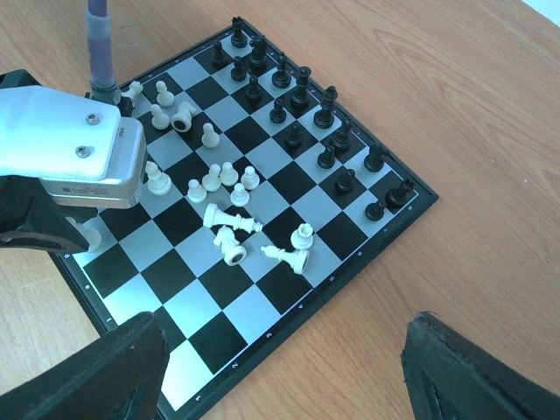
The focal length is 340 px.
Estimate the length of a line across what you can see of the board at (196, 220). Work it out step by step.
Actual span: about 25.3 cm
Edges: (90, 317), (312, 116)
Span in the image = sqrt((312 - 90)^2 + (317 - 116)^2) = 299 px
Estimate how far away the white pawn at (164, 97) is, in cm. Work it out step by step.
Actual span: about 2.2 cm
Edges: (156, 86), (170, 105)
Span in the image = sqrt((170 - 156)^2 + (105 - 86)^2) = 24 px
Distance from the camera = focal length * actual span / span in the image = 340 * 2.2 / 24 = 31.2 cm
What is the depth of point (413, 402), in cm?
8.7
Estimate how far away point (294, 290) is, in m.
0.27
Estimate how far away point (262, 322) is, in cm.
25.5
